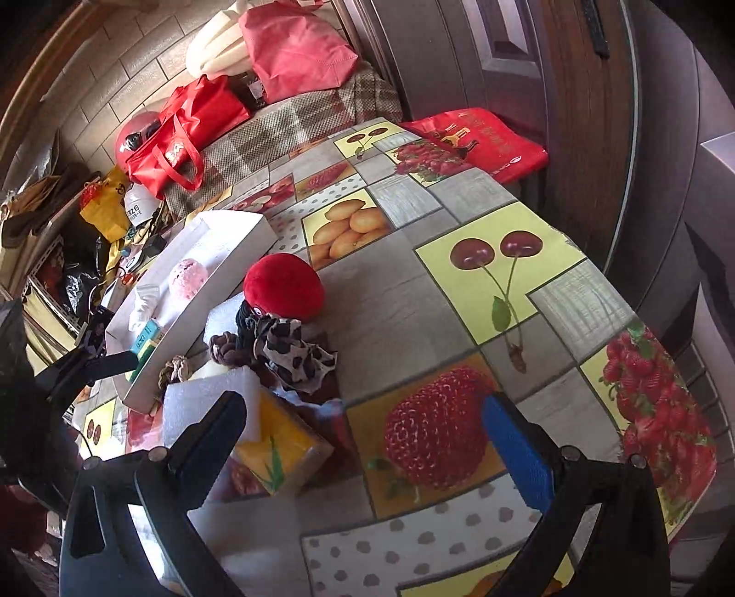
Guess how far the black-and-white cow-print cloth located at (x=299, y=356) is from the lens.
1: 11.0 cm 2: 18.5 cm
2
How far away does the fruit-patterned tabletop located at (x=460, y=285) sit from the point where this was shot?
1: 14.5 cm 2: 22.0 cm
2
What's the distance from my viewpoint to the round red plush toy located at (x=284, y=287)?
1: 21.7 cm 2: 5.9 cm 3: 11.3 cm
1
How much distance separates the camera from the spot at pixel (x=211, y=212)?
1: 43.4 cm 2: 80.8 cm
1
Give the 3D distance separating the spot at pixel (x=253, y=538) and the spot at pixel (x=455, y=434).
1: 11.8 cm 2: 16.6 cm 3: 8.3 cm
2
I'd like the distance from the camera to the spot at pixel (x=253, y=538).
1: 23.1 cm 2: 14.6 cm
2
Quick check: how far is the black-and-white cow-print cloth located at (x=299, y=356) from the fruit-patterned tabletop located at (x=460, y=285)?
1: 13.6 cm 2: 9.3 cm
1
